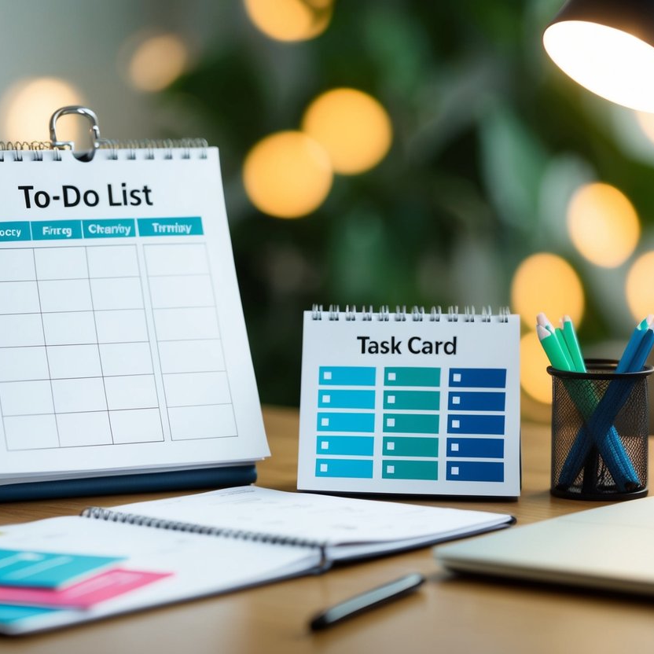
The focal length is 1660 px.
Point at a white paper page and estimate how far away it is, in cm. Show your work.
Location: (311, 515)
Edge pixels: (112, 509), (506, 520)
Size in pixels = √((506 − 112)² + (520 − 509)²) = 394 px
Actual size ≈ 24.8 cm
Depth = focal length × actual size ÷ size in pixels = 1660 × 24.8 ÷ 394 = 104.5 cm
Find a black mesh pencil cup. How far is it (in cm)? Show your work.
Location: (600, 433)
Edge pixels: (600, 361), (600, 500)
Size in pixels = 500 − 361 = 139 px
Actual size ≈ 9.5 cm
Depth = focal length × actual size ÷ size in pixels = 1660 × 9.5 ÷ 139 = 113.5 cm
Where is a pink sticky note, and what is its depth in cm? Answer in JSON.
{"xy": [65, 595], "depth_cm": 87.2}
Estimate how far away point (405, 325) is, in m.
1.17
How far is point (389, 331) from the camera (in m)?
1.17
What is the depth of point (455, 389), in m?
1.16
